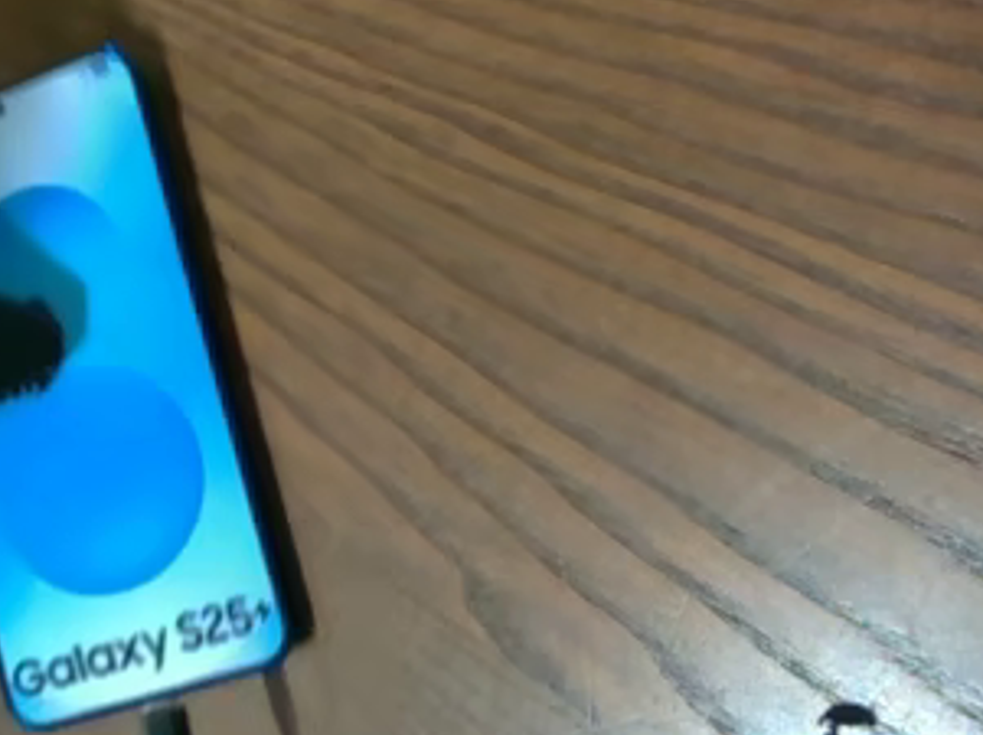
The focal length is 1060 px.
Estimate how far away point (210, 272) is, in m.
0.260
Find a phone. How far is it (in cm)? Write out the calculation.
Position in the image: (135, 563)
Edge pixels: (9, 90), (168, 694)
Span in pixels = sqrt((168 - 9)**2 + (694 - 90)**2) = 625 px
Real span ~ 15.6 cm
Distance from the camera = focal length * real span / span in pixels = 1060 * 15.6 / 625 = 26.5 cm
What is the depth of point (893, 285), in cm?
14.4
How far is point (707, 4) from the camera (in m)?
0.158
